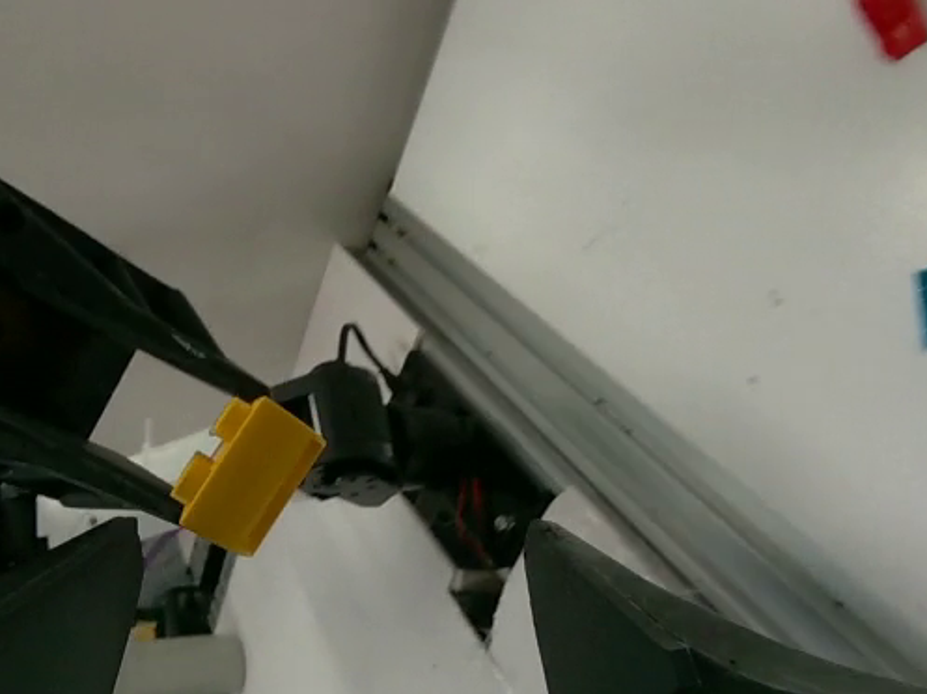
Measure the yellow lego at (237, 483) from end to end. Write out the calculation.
True span ≈ 3.1 cm
Endpoints: (202, 537), (286, 411)
Span in pixels = √((286 − 202)² + (537 − 411)²) = 151 px
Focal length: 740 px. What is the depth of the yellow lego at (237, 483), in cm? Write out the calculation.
Distance from the camera = focal length × true span / span in pixels = 740 × 3.1 / 151 = 15.2 cm
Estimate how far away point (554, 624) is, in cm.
12.6
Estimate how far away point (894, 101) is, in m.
0.309
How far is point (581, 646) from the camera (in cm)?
11.1
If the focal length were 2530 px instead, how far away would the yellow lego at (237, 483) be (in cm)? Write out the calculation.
Distance from the camera = focal length × true span / span in pixels = 2530 × 3.1 / 151 = 51.9 cm
